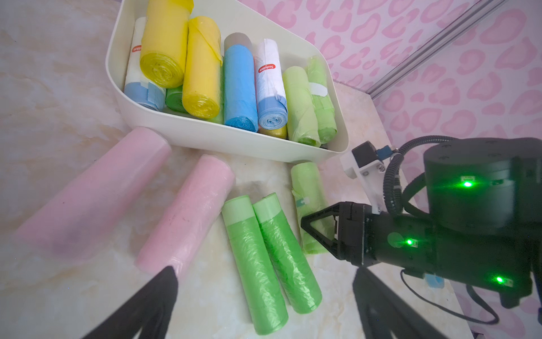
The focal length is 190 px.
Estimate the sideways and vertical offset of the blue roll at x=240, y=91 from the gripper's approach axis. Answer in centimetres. Aligning the claw with the blue roll at x=240, y=91 in the end effector's frame takes 3.2 centimetres left and 6.1 centimetres up.
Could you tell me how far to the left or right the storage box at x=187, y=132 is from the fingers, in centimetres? Estimate: 9.1 centimetres left.
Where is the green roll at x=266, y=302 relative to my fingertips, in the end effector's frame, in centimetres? Measured from the fingertips in the tool frame, the green roll at x=266, y=302 lies 0.2 centimetres right, 13.1 centimetres down and 6.3 centimetres forward.
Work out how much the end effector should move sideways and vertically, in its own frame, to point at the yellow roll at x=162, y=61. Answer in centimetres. It's 11.3 centimetres left and 9.3 centimetres up in the gripper's frame.
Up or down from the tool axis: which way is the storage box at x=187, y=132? For pointing at the storage box at x=187, y=132, the required vertical shift in the gripper frame is up.
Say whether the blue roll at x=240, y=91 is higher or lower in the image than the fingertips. The blue roll at x=240, y=91 is higher in the image.
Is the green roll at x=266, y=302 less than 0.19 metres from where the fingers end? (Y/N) Y
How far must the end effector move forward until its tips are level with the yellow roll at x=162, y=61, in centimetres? About 17.5 centimetres, forward only.
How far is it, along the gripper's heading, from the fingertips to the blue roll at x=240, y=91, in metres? About 0.201 metres.
